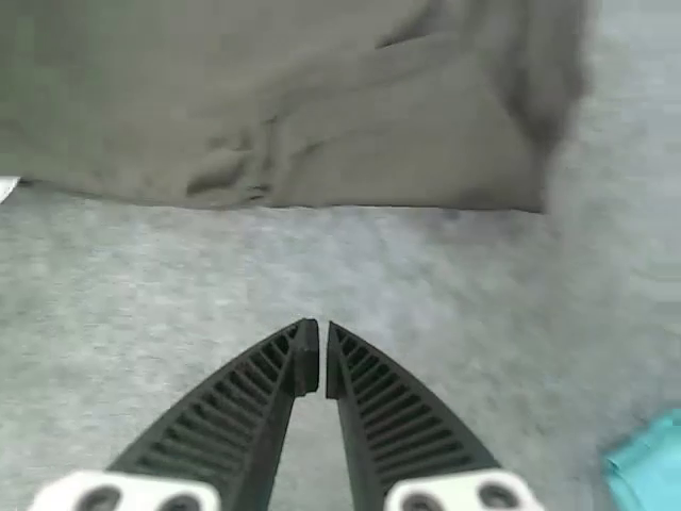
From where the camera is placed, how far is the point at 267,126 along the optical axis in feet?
0.796

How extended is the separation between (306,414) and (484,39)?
0.216 m

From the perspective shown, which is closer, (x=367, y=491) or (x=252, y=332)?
(x=367, y=491)

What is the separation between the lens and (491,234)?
0.830ft

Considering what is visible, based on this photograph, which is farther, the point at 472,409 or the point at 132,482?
the point at 472,409

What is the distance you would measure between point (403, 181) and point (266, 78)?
87 mm

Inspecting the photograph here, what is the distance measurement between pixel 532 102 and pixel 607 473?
0.202 meters

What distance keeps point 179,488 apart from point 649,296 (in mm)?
266

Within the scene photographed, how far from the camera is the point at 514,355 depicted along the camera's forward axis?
25.4 centimetres

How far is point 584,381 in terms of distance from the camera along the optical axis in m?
0.258

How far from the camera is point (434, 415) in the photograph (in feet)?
0.311

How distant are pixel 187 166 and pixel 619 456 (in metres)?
0.269

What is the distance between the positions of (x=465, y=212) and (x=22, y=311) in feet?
0.738

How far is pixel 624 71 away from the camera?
0.855 feet

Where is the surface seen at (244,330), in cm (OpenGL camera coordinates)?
(-5.4, -3.7, -24.2)

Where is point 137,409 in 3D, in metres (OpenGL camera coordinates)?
(-0.105, -0.075, -0.238)

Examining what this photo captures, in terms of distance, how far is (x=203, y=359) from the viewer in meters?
0.240

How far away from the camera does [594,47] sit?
259 mm

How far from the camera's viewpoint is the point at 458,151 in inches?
9.91

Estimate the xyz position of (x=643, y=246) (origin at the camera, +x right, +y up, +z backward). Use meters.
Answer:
(0.158, 0.005, -0.261)

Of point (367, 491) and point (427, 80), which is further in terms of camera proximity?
point (427, 80)
